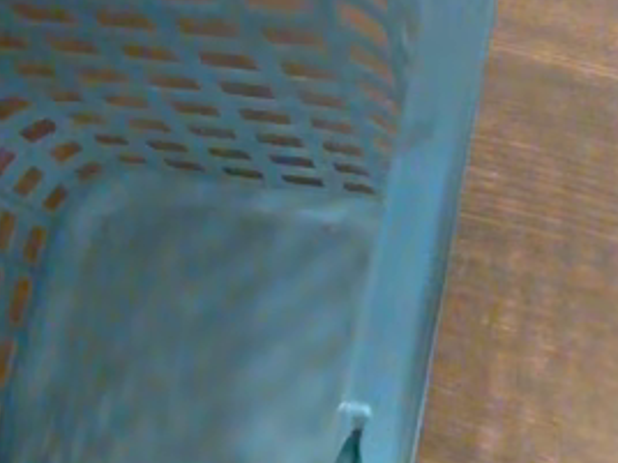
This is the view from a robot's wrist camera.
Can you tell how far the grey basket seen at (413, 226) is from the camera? ~149mm
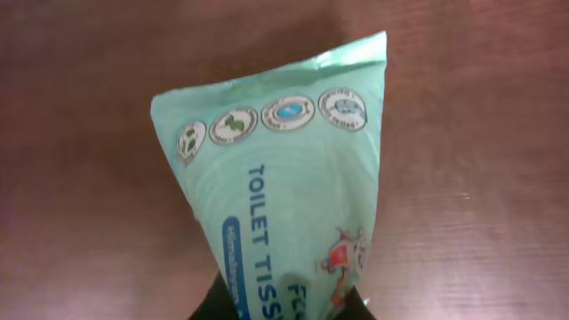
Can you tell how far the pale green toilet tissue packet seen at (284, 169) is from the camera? ~73mm
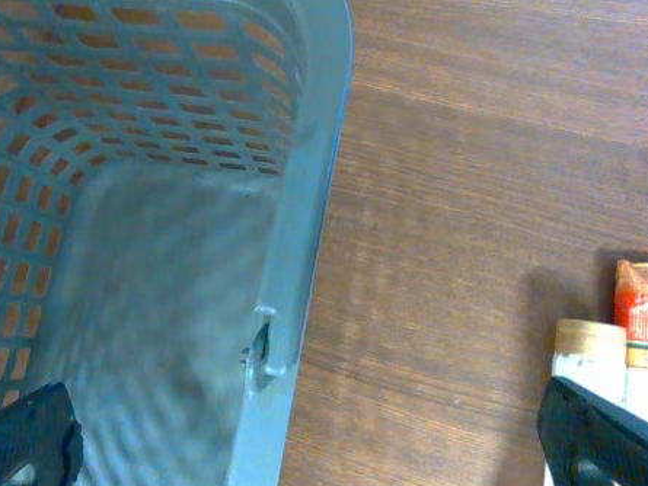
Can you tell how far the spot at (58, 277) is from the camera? ~409mm
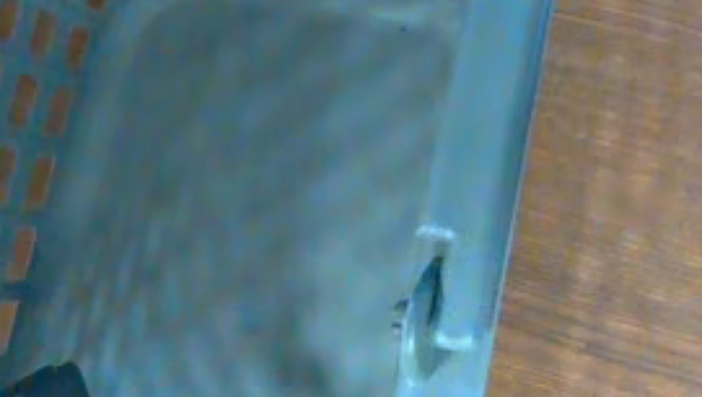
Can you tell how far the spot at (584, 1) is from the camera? ~427mm
